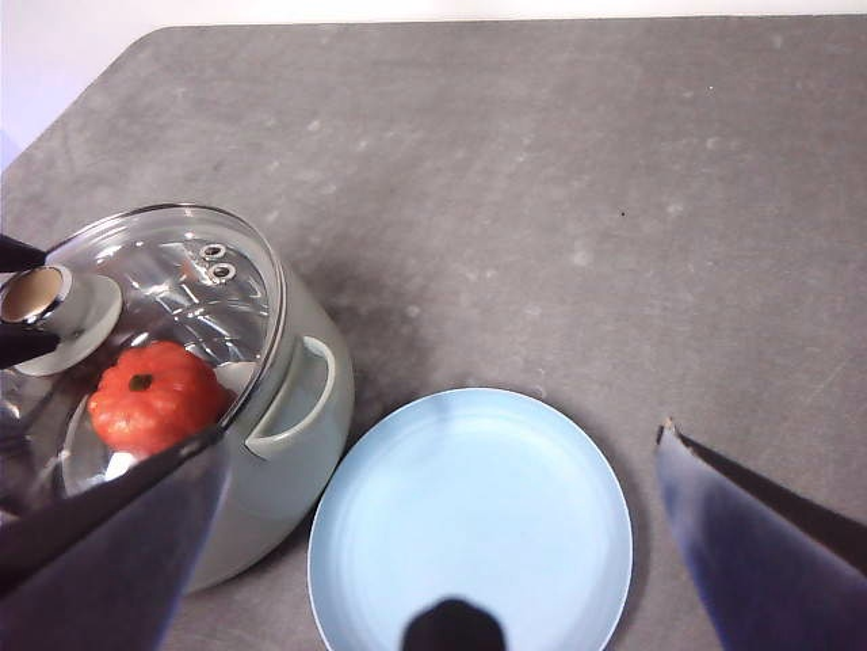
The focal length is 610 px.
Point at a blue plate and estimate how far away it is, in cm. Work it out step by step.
Location: (477, 498)
Opposite edges: (314, 520), (629, 520)
Size in pixels = 629 − 314 = 315 px
True size ≈ 19.8 cm
Distance from the camera = focal length × true size / size in pixels = 610 × 19.8 / 315 = 38.3 cm
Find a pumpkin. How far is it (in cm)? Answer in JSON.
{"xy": [160, 393], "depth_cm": 38.9}
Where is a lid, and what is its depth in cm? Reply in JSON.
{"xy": [184, 274], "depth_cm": 45.2}
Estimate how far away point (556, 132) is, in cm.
59.3
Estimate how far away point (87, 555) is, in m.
0.083
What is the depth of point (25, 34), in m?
0.968
